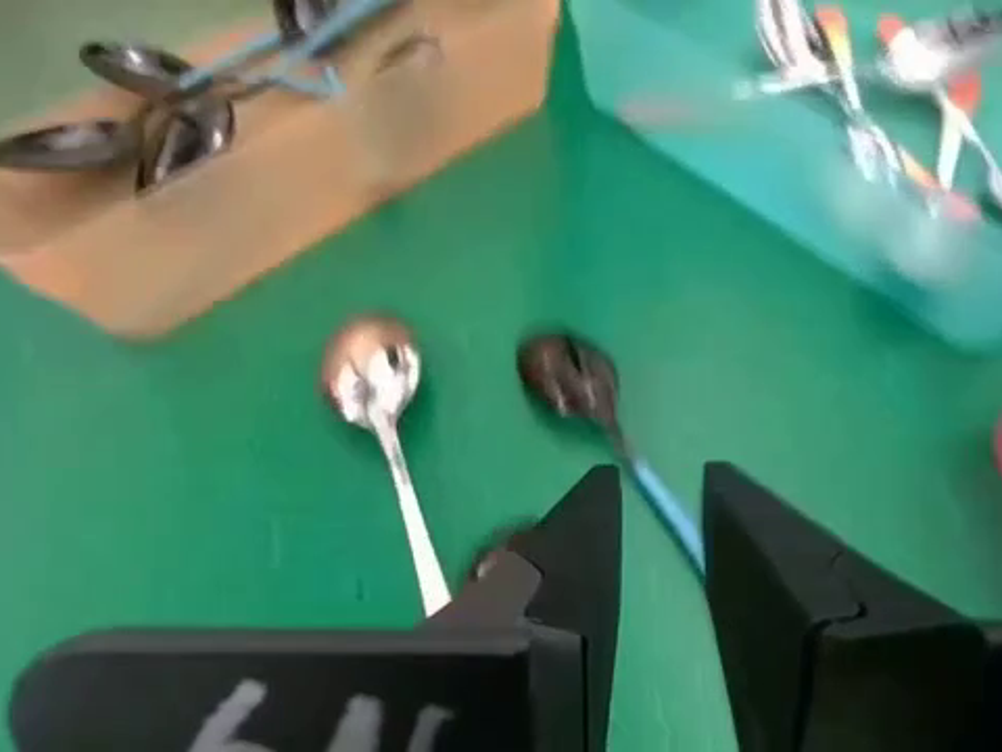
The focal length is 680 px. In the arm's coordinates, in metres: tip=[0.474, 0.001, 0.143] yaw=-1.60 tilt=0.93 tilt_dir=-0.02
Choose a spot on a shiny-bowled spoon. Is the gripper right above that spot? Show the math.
Shiny-bowled spoon: at (383, 408)
Spot straight below the gripper: (622, 661)
Gap right in the picture ≈ -0.092 m
Gap up in the picture ≈ 0.088 m
Picture right, in the arm's axes = (cos(yaw), sin(yaw)) = (cos(-1.60), sin(-1.60)) = (-0.029, -1.000)
Picture up, in the arm's axes = (-sin(yaw), cos(yaw)) = (1.000, -0.029)
Move = gap right · picture right + gap up · picture up = -0.092 · (-0.029, -1.000) + 0.088 · (1.000, -0.029) = (0.091, 0.089) m
Target = tip + move = (0.474, 0.001) + (0.091, 0.089) = (0.565, 0.090) m
Length of the move = √(0.091² + 0.089²) = 0.127 m
Lined up (within 0.02 m)? 0.127 ≥ 0.02, so no
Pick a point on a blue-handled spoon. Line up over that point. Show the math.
Blue-handled spoon: at (591, 408)
Spot straight below the gripper: (622, 661)
Gap right in the picture ≈ -0.011 m
Gap up in the picture ≈ 0.090 m
Picture right, in the arm's axes = (cos(yaw), sin(yaw)) = (cos(-1.60), sin(-1.60)) = (-0.029, -1.000)
Picture up, in the arm's axes = (-sin(yaw), cos(yaw)) = (1.000, -0.029)
Move = gap right · picture right + gap up · picture up = -0.011 · (-0.029, -1.000) + 0.090 · (1.000, -0.029) = (0.090, 0.008) m
Target = tip + move = (0.474, 0.001) + (0.090, 0.008) = (0.564, 0.009) m
Length of the move = √(0.090² + 0.008²) = 0.090 m
Already lined up (within 0.02 m)? 0.090 ≥ 0.02, so no
